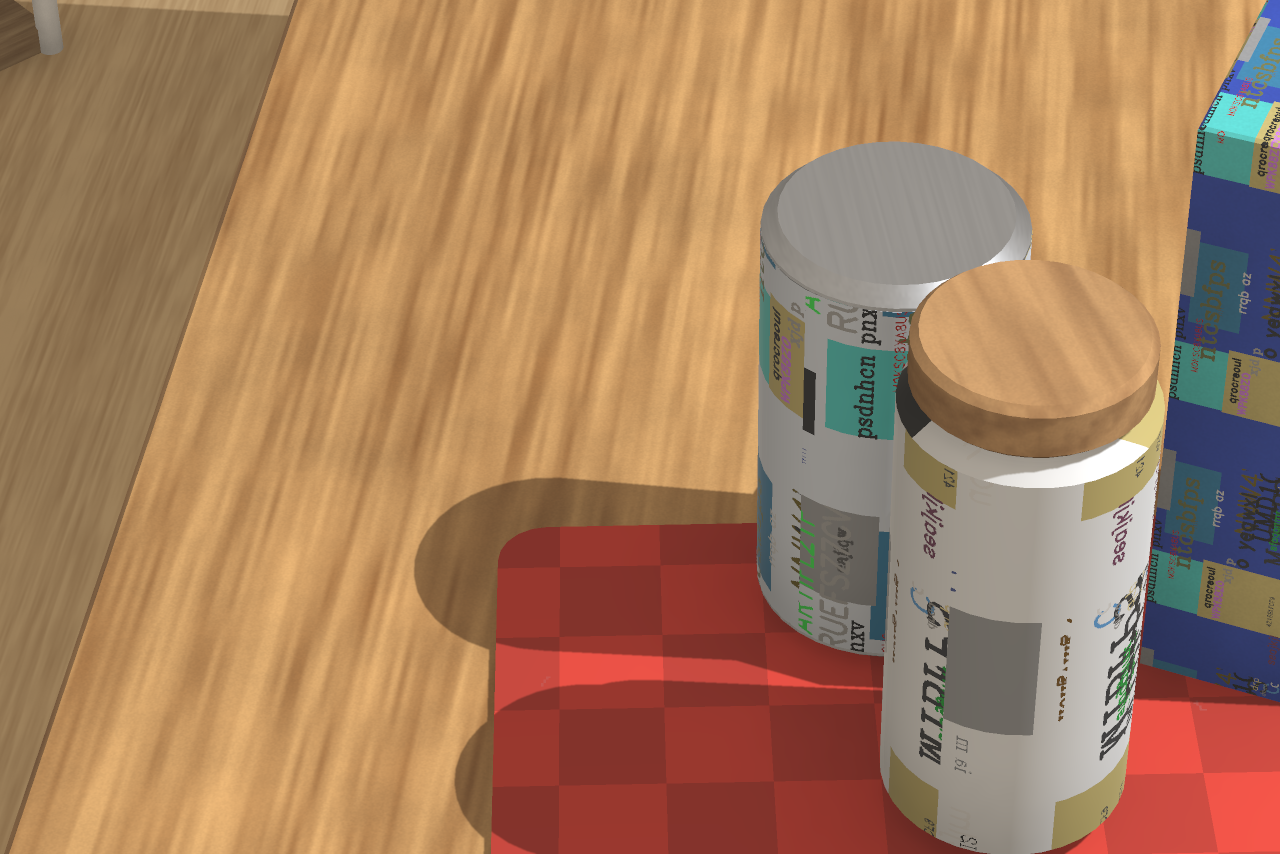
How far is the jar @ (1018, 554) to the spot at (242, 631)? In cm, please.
The distance is about 23.6 centimetres.
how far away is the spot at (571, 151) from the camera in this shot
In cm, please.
109.4 centimetres from the camera.
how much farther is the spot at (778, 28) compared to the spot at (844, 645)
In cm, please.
By about 23.1 centimetres.
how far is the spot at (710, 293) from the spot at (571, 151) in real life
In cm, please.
About 8.3 centimetres apart.
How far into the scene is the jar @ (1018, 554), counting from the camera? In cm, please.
Depth: 79.3 centimetres.
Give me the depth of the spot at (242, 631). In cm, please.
Looks like 93.2 centimetres.
